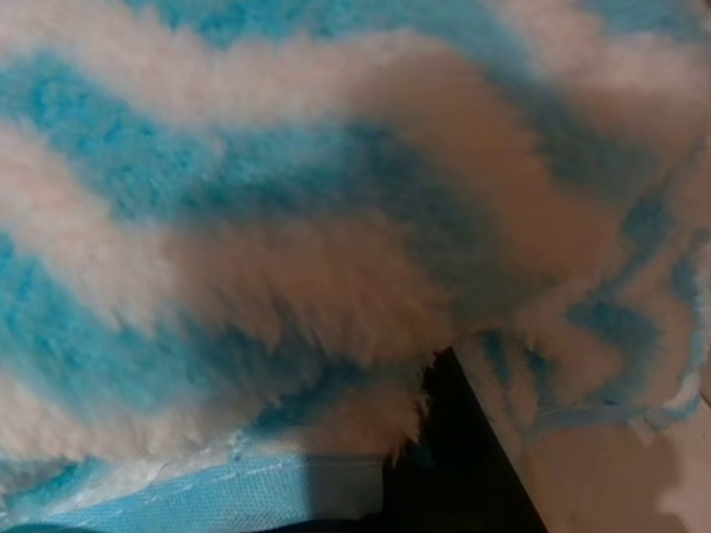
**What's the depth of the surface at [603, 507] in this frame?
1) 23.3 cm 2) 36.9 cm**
1

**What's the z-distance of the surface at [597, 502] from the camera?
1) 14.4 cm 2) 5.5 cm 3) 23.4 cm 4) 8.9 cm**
3

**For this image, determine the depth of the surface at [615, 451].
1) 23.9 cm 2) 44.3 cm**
1

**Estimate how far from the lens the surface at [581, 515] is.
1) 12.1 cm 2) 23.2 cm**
2

